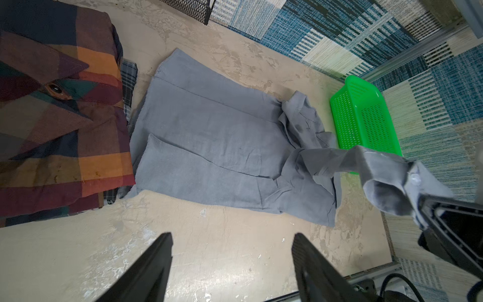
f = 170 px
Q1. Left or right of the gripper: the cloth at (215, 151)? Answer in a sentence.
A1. Measured against the claw, the cloth at (215, 151) lies left.

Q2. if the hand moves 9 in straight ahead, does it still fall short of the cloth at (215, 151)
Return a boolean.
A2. True

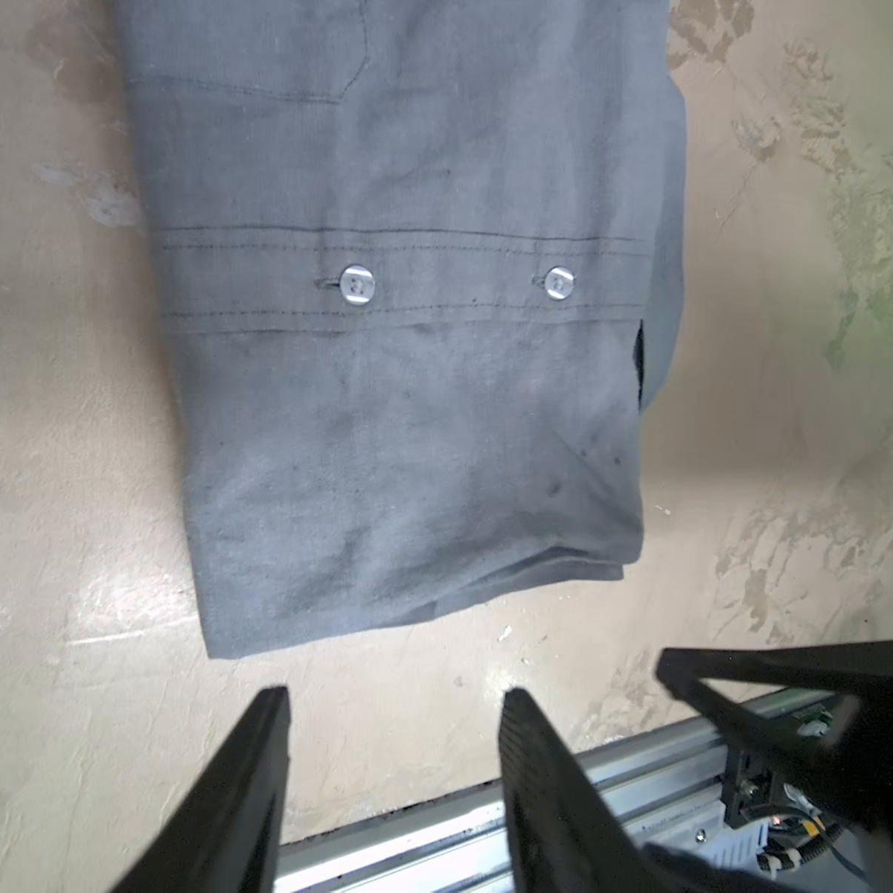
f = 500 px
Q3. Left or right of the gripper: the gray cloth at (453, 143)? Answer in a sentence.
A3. Measured against the claw, the gray cloth lies right.

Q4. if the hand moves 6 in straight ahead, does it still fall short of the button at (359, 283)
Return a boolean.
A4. False

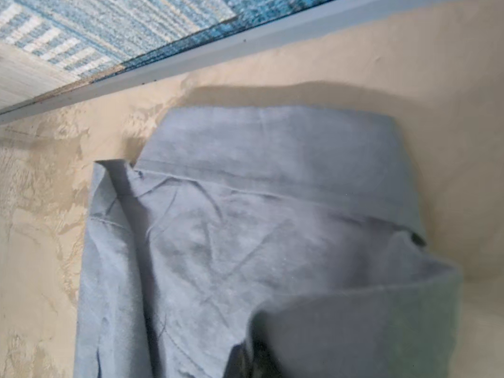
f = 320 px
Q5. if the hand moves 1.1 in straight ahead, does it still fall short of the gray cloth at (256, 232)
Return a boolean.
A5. True

